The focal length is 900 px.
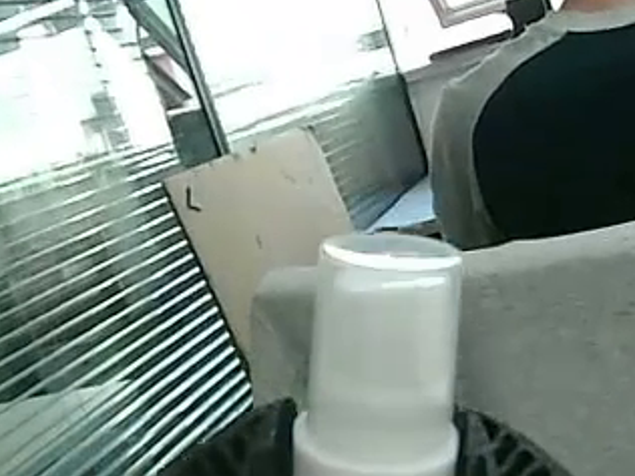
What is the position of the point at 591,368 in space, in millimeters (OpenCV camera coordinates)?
(169, 80, 543)

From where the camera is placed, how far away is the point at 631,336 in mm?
534

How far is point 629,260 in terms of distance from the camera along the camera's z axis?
0.527 m

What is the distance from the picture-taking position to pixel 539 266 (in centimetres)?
54.4

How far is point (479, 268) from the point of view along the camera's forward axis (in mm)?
552

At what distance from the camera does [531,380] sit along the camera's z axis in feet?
1.828

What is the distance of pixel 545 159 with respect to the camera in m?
0.760

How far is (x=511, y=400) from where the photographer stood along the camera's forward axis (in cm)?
56.2

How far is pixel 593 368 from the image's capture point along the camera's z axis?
1.779 feet

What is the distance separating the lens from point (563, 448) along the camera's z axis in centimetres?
55.4
